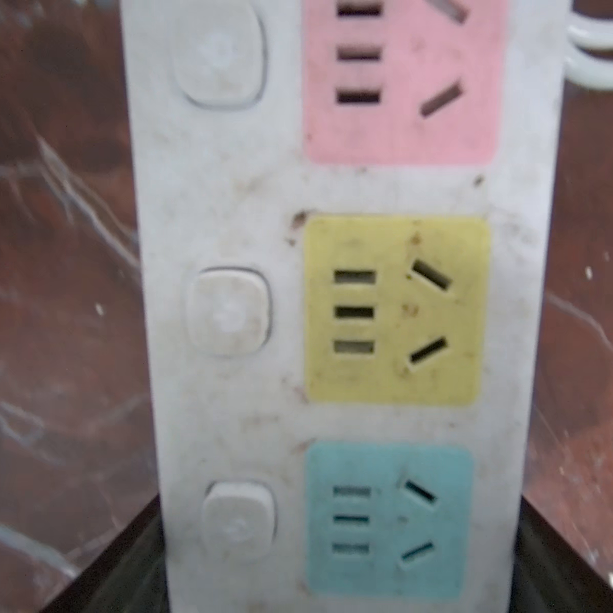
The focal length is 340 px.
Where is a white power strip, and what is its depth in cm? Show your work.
Position in the image: (345, 133)
Edge pixels: (145, 306), (540, 306)
Size in pixels = 540 - 145 = 395 px
True size ≈ 7.2 cm
Depth = focal length · true size / size in pixels = 340 · 7.2 / 395 = 6.2 cm
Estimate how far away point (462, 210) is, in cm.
6.1
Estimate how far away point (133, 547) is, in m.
0.061
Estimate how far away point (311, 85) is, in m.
0.059
